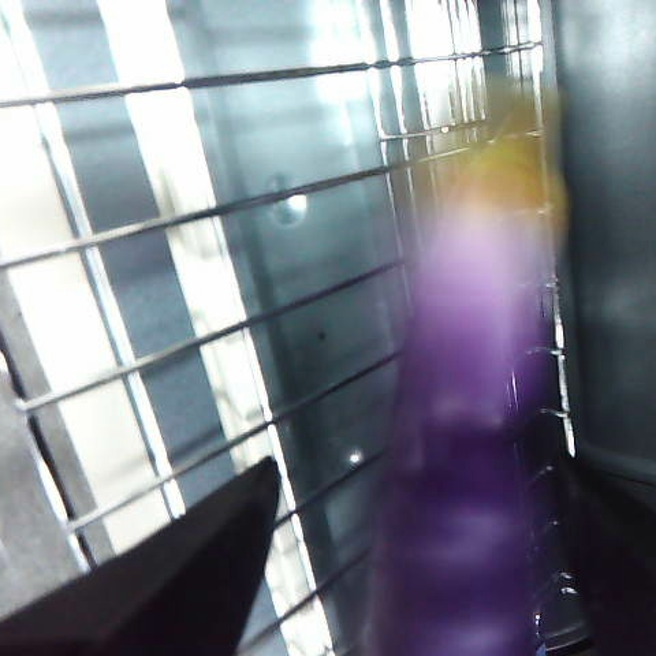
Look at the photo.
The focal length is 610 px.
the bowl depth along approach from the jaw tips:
not visible
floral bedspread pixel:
floral bedspread not found
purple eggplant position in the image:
(466, 520)
